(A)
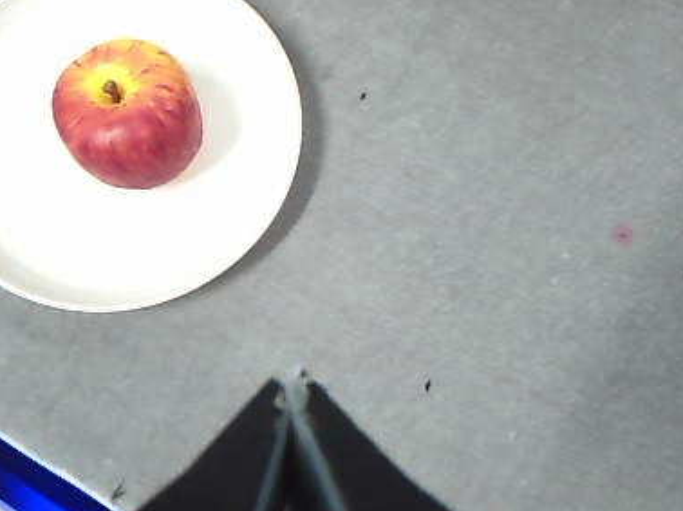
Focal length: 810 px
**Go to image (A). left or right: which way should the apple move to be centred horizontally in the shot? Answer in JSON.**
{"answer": "right"}

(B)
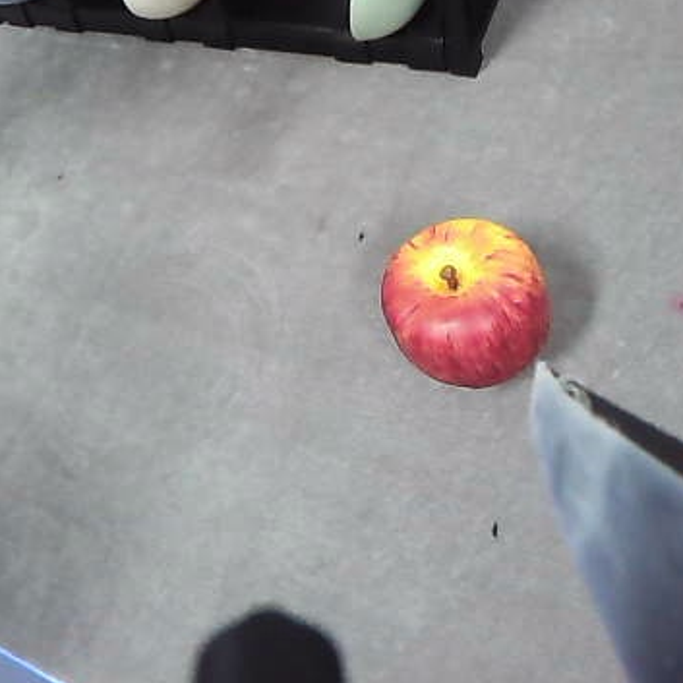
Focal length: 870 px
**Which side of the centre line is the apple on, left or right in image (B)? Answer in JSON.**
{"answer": "right"}

